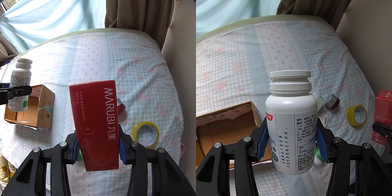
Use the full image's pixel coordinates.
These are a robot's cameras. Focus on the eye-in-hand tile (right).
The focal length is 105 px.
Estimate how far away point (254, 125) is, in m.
0.338
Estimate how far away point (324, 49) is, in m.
0.495
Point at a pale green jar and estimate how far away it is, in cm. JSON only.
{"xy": [320, 102], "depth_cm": 34.4}
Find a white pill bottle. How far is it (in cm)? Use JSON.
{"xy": [290, 118], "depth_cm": 7.5}
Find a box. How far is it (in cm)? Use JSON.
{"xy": [224, 130], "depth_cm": 30.8}
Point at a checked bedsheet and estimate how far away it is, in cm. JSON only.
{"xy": [224, 74], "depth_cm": 36.9}
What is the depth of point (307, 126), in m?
0.080
